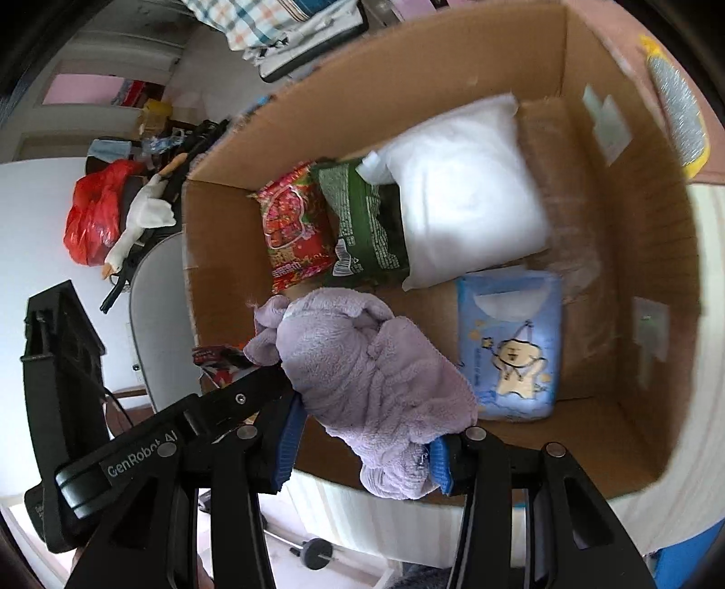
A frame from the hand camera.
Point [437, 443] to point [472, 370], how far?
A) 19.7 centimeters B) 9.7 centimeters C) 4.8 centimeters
B) 9.7 centimeters
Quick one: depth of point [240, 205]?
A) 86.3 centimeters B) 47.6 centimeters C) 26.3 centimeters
C) 26.3 centimeters
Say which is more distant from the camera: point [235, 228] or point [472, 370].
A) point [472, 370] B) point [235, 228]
B) point [235, 228]
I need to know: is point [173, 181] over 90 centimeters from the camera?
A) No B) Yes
B) Yes
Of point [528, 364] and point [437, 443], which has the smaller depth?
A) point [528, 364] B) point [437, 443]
B) point [437, 443]
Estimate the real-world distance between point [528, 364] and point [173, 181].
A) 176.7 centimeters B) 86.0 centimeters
A) 176.7 centimeters
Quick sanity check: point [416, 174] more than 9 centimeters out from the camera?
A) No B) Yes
B) Yes
